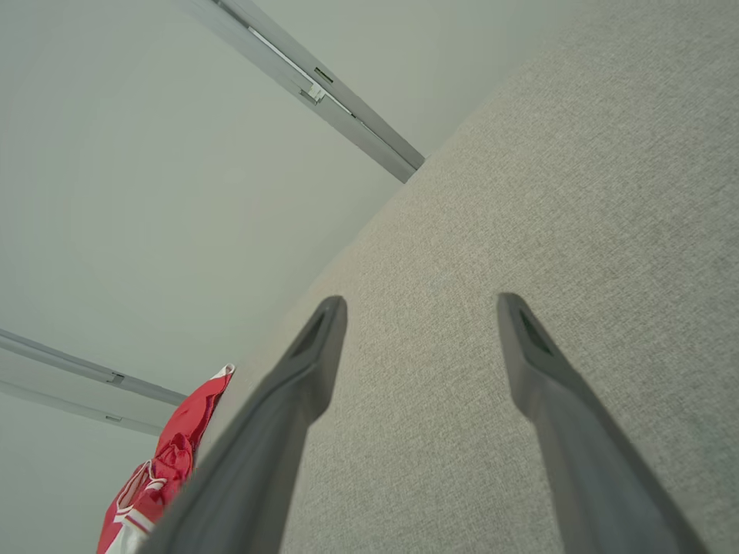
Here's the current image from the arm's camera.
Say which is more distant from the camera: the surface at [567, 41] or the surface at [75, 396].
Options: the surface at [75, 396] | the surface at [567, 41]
the surface at [75, 396]
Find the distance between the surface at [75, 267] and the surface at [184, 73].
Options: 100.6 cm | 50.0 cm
50.0 cm
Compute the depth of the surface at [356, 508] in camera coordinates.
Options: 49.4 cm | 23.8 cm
23.8 cm
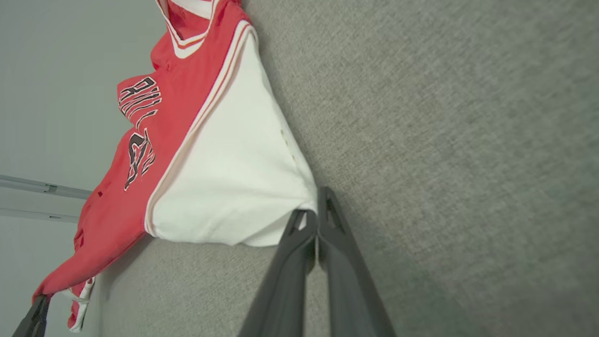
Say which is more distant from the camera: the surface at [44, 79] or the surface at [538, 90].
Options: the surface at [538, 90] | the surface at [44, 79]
the surface at [44, 79]
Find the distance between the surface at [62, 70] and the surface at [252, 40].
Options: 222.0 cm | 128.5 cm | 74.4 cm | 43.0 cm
74.4 cm
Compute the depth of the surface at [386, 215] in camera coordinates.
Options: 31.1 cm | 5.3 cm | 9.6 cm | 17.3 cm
9.6 cm
